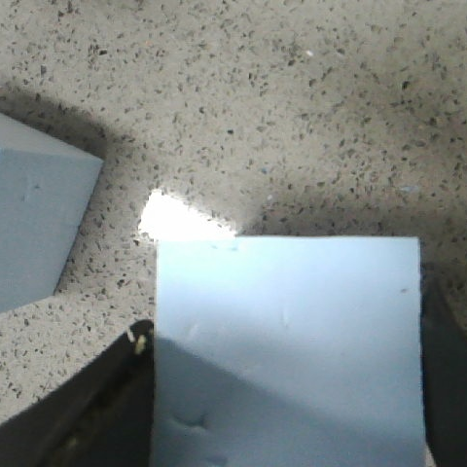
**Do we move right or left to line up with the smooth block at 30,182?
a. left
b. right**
a.

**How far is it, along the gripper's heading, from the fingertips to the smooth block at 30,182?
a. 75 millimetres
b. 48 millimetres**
b.

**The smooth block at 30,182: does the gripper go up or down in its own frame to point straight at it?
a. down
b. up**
b.

